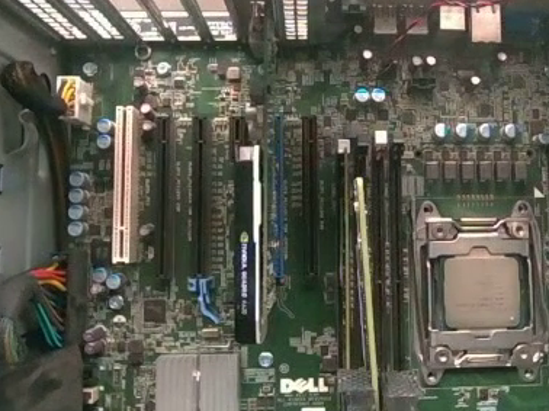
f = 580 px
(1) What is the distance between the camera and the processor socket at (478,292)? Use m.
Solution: About 0.315 m.
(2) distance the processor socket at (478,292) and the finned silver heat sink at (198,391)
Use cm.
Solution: Somewhere around 16.3 cm.
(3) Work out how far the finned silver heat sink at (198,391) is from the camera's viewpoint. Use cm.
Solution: I'd estimate 32.1 cm.
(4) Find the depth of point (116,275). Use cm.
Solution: I'd say 32.8 cm.
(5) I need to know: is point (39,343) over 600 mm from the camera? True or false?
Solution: false
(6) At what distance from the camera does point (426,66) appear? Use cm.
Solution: Depth: 32.7 cm.
